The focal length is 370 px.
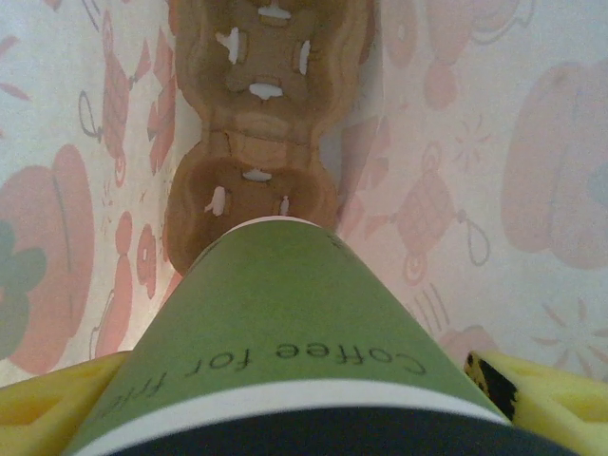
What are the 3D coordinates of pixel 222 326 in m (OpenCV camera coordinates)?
(-0.013, 0.017, 0.064)

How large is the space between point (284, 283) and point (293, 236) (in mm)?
29

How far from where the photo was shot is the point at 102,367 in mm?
80

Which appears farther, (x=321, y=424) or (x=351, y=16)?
(x=351, y=16)

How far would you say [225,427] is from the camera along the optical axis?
0.142 ft

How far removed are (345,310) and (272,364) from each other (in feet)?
0.063

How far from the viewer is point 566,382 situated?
0.072 meters

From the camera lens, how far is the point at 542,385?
0.232ft

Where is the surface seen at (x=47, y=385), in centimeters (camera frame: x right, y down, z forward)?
(-5.0, 3.1, 7.3)

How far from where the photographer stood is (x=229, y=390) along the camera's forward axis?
4.8cm

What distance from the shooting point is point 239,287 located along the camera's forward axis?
76mm

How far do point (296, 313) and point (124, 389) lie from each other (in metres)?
0.030

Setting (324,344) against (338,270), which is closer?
(324,344)

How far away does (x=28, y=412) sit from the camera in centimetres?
7.0

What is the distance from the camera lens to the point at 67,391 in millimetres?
70

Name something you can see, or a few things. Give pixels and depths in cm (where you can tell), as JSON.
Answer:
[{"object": "takeout coffee", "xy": [285, 332], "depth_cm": 5.9}, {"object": "brown cup carrier", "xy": [256, 123]}]

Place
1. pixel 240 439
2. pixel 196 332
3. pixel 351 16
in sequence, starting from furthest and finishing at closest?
pixel 351 16, pixel 196 332, pixel 240 439

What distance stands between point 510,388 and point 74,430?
0.259 ft
